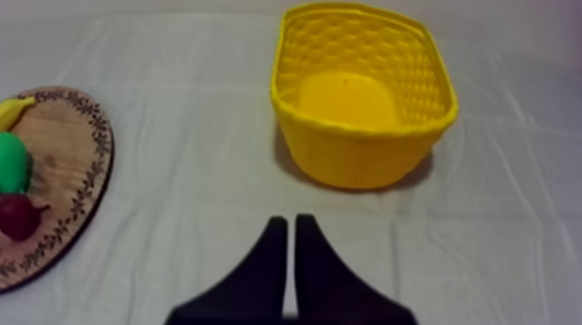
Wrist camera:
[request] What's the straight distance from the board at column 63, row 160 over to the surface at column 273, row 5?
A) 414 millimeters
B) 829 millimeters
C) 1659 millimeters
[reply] A
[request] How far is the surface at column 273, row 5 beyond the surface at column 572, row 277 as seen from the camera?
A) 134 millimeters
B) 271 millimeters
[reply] B
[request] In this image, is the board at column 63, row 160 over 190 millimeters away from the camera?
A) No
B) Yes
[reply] B
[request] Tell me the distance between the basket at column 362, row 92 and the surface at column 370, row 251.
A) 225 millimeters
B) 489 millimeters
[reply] A
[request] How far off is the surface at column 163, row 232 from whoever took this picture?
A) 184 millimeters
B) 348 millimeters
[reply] B
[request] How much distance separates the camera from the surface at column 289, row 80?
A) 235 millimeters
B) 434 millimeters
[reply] B
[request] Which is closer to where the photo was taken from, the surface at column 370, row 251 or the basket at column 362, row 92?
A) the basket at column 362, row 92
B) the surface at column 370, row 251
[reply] B
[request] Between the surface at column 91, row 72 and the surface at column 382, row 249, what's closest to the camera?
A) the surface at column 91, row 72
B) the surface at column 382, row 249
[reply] B
